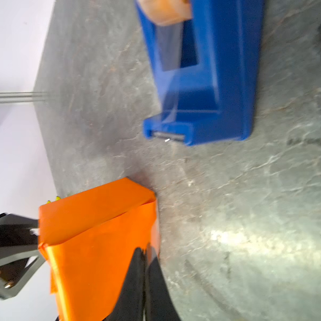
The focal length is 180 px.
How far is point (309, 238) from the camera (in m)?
0.124
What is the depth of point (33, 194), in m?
0.745
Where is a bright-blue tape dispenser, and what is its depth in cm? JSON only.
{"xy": [217, 83], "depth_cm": 10.3}
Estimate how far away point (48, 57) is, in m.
0.477
